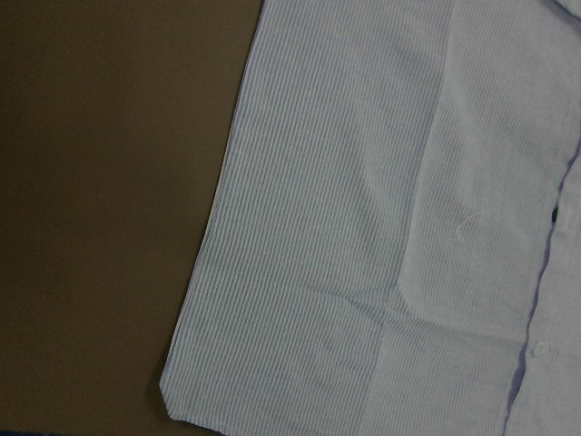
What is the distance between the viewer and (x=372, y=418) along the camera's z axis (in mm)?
290

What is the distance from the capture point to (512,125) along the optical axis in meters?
0.319

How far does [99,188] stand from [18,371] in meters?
0.104

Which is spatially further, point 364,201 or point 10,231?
point 364,201

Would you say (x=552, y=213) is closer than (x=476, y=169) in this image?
No

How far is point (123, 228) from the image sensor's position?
0.764 ft

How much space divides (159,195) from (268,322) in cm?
10.1

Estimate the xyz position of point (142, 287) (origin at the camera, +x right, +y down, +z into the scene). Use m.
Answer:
(-0.083, 0.038, 0.238)

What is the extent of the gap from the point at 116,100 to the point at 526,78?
29.4 cm

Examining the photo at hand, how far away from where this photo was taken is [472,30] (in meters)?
0.305

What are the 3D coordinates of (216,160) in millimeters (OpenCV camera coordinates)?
(-44, -35, 249)

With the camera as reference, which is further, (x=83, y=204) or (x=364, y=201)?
(x=364, y=201)

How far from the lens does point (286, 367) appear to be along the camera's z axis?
0.874ft

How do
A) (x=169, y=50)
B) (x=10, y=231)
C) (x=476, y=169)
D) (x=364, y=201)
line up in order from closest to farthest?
1. (x=10, y=231)
2. (x=169, y=50)
3. (x=364, y=201)
4. (x=476, y=169)

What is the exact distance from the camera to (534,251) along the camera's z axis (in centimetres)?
33.3

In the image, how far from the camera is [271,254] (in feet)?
0.857

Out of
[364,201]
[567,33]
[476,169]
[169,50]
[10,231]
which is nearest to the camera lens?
[10,231]

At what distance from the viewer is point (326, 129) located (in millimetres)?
271

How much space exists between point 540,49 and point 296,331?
28.5 centimetres

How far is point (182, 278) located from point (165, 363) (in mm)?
50

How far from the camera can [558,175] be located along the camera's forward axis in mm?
338

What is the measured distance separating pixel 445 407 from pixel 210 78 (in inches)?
11.04

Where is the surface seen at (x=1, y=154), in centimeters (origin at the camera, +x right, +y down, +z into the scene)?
(-14.6, -3.3, 21.2)
